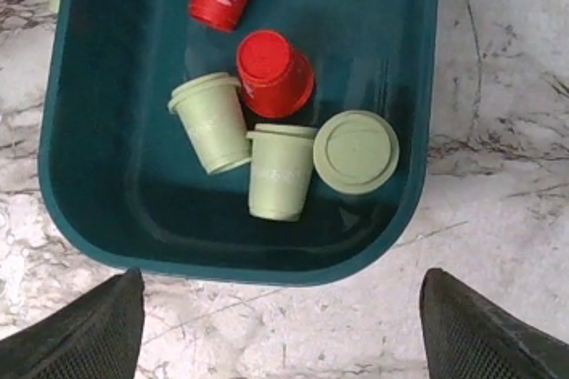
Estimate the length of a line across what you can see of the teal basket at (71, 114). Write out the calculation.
Actual span ≈ 16.4 cm
Opposite edges: (55, 34), (433, 60)
Apparent span = √((433 - 55)² + (60 - 34)²) = 379 px
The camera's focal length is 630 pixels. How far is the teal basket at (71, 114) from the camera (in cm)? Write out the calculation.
Depth = focal length × actual span / apparent span = 630 × 16.4 / 379 = 27.3 cm
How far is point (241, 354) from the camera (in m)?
0.309
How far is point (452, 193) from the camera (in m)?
0.301
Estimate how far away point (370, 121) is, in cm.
26.8
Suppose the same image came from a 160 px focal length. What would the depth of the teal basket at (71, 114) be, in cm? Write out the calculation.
Depth = focal length × actual span / apparent span = 160 × 16.4 / 379 = 6.9 cm
